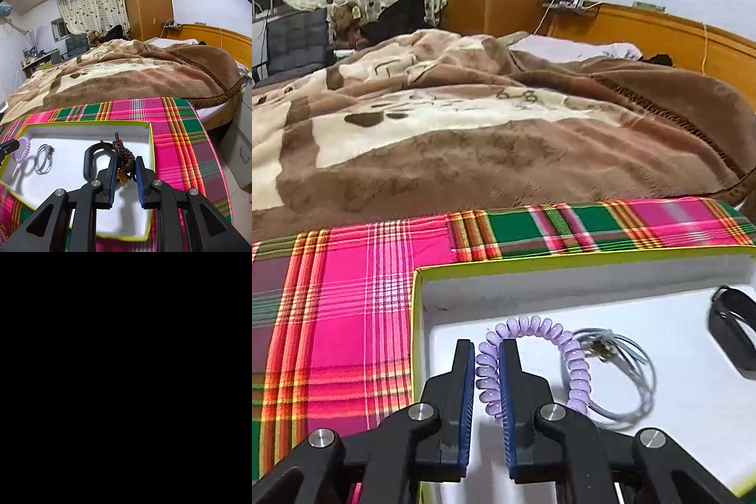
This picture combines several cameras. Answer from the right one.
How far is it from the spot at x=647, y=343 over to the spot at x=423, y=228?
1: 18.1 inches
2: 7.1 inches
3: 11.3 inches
2
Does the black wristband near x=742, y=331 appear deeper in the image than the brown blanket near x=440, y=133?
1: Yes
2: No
2
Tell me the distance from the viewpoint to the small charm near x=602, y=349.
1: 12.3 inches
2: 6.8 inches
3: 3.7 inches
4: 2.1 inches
2
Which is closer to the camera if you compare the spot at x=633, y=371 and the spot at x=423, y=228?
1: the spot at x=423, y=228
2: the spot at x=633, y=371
2
